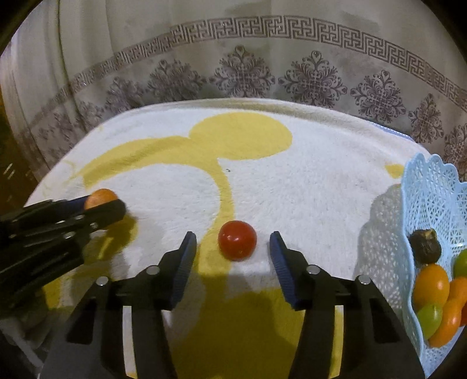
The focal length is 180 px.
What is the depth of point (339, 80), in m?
0.260
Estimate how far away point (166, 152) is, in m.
0.223
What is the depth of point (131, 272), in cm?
12.4
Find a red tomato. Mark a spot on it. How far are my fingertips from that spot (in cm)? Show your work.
Where the fingertips would meet: at (233, 240), depth ≈ 12.9 cm
Red tomato: at (237, 240), depth ≈ 11.5 cm
Ahead = object depth - fingertip depth = 11.5 - 12.9 = -1.4 cm
Right of the fingertips ≈ 0.2 cm
Down from the fingertips ≈ -0.4 cm
Total distance = √(ahead² + right² + down²) = √((-1.4)² + 0.2² + (-0.4)²) = 1.5 cm
